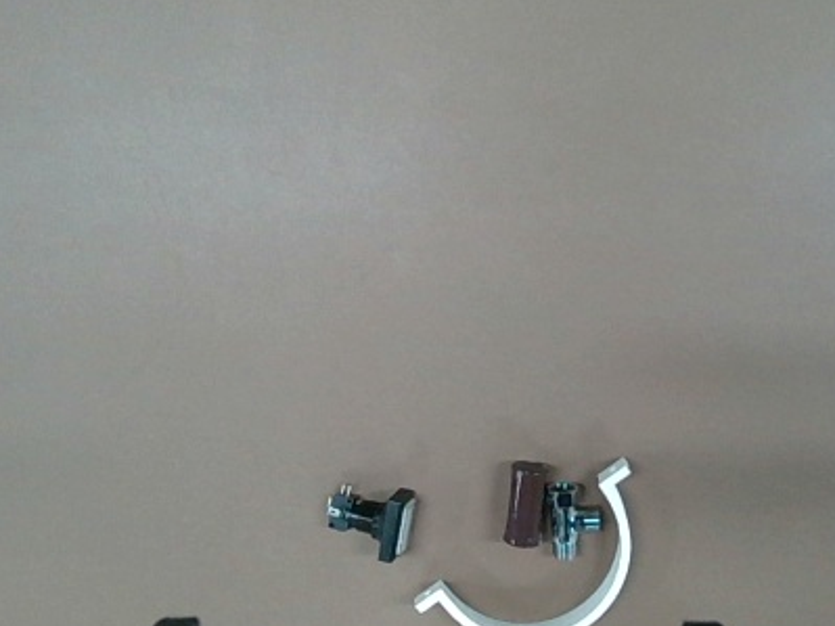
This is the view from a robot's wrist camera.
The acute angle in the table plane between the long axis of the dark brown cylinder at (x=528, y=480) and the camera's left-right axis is 85°.
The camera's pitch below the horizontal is 82°.
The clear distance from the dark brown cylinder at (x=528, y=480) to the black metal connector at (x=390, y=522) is 3 inches.
